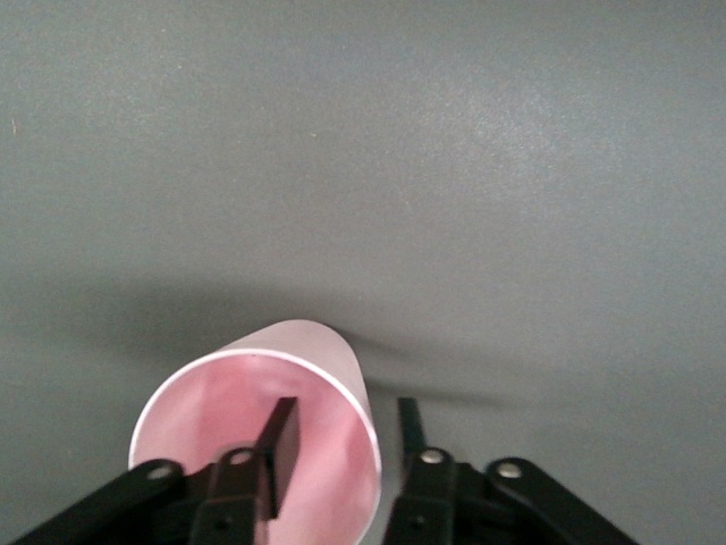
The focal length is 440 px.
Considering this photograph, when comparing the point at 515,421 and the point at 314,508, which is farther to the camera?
the point at 515,421

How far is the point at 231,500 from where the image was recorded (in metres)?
0.093

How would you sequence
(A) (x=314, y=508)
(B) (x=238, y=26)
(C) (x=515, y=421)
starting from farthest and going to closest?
(C) (x=515, y=421) → (B) (x=238, y=26) → (A) (x=314, y=508)

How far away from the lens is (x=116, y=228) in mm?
202

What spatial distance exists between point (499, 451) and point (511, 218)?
114mm

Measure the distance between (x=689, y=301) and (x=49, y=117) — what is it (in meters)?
0.310

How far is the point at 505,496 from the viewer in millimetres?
101

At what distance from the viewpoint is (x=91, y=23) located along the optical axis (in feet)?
0.633

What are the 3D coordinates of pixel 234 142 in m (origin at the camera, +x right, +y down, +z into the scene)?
(-0.060, -0.060, 0.199)

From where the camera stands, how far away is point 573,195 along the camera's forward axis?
0.203 metres

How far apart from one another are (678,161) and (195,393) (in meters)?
0.232

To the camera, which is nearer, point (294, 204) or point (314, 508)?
point (314, 508)

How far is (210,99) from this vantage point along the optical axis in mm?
197

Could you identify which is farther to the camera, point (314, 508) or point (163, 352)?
point (163, 352)

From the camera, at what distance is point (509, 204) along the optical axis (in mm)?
203

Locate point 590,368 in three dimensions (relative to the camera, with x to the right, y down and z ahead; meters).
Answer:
(0.109, 0.046, 0.211)

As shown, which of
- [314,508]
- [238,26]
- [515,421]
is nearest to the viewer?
[314,508]

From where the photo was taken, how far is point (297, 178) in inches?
7.90

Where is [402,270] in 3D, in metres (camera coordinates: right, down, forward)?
(0.017, -0.002, 0.206)

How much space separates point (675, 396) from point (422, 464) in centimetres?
16.9

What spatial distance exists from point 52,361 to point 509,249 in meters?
0.224

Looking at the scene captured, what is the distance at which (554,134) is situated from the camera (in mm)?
200

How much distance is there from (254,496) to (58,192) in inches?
7.04
